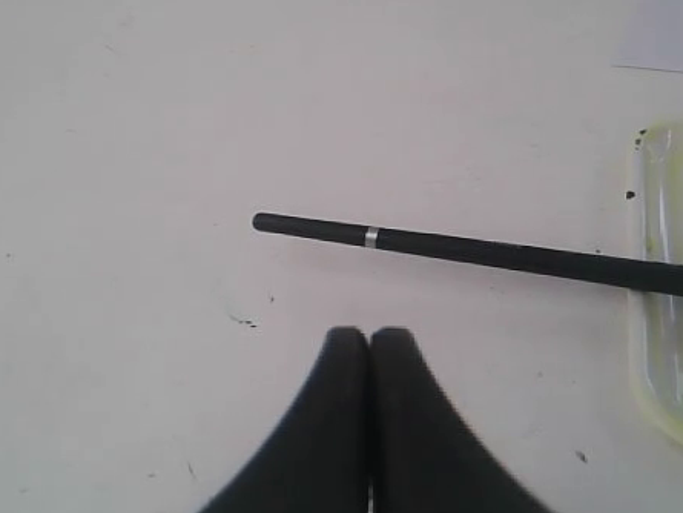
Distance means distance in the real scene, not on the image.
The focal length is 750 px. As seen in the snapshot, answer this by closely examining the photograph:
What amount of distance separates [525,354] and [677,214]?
104 mm

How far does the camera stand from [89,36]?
576mm

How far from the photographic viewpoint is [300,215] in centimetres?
38.2

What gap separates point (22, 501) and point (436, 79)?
307mm

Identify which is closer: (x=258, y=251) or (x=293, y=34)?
(x=258, y=251)

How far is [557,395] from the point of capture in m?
0.282

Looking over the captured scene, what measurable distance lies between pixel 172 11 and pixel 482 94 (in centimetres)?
28.3

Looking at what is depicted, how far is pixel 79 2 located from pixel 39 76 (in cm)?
12.0

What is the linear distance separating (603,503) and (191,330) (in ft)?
0.590

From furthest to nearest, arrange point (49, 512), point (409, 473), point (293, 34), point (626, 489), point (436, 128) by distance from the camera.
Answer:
point (293, 34) > point (436, 128) > point (49, 512) > point (626, 489) > point (409, 473)

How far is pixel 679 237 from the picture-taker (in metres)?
0.326

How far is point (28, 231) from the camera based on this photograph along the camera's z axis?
413 millimetres

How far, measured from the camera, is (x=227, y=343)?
0.330 metres

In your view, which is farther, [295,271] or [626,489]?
[295,271]

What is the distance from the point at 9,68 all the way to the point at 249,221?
11.47 inches

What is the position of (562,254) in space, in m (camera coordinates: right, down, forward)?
(0.088, -0.001, 0.302)

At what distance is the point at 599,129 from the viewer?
0.392 metres

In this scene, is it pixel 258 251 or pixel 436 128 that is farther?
pixel 436 128

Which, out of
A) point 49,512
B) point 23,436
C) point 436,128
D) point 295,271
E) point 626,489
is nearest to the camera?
point 626,489

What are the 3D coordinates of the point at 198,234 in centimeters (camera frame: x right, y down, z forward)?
(-7.2, -1.2, 38.6)

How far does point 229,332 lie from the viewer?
334 millimetres

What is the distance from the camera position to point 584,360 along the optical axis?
291mm

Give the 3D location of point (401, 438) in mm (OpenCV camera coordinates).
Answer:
(7, 20, 86)
